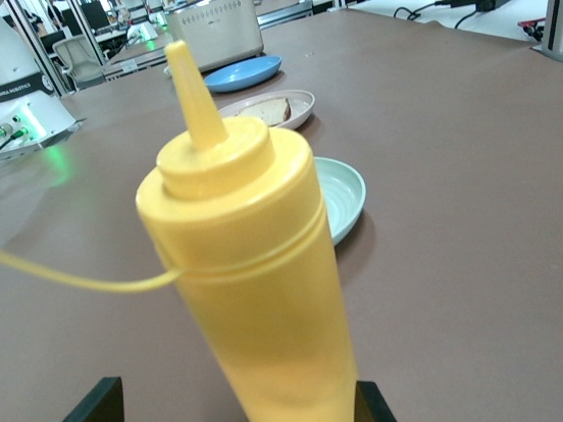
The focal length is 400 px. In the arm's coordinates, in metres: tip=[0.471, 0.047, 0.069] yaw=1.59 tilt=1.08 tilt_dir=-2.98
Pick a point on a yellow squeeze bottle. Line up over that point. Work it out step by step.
Yellow squeeze bottle: pixel (231, 204)
Spot straight below the gripper: (242, 389)
Gap right in the image ≈ 0.024 m (as if seen from straight overhead; perspective puts the point's pixel left of the landing spot)
Gap up in the image ≈ -0.001 m
Image right, in the arm's axes = (cos(yaw), sin(yaw)) = (cos(1.59), sin(1.59)) = (-0.019, 1.000)
Image up, in the arm's axes = (-sin(yaw), cos(yaw)) = (-1.000, -0.019)
Move = gap right * image right + gap up * image up = 0.024 * (-0.019, 1.000) + (-0.001) * (-1.000, -0.019) = (0.001, 0.024) m
New position = tip + move = (0.471, 0.047) + (0.001, 0.024) = (0.472, 0.071) m
Distance to move = sqrt(0.001^2 + 0.024^2) = 0.024 m
Lined up before the move (within 0.02 m)? 0.024 >= 0.02, so no
